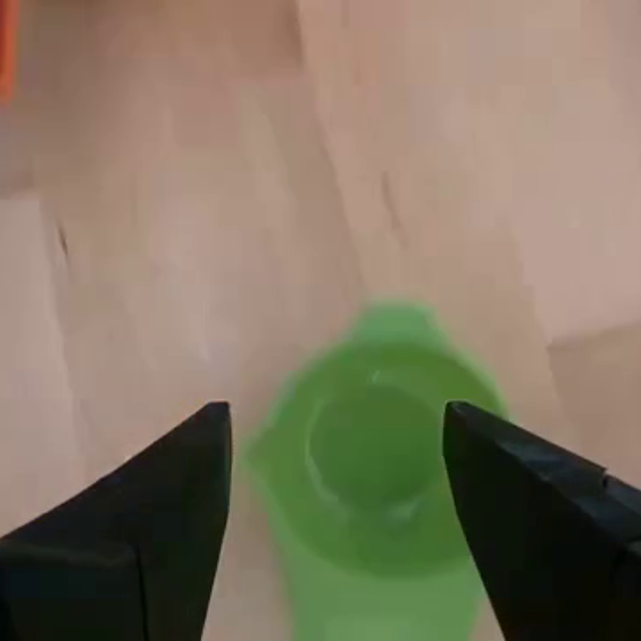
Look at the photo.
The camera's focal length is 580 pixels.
In the left-right direction, the green cup at 376,454 is displaced from the claw by 1.1 cm right.
In the gripper frame, the vertical correction needed to align with the green cup at 376,454 is 2.7 cm down.
Only counting the approach direction, the green cup at 376,454 is forward of the fingertip plane by 3.0 cm.
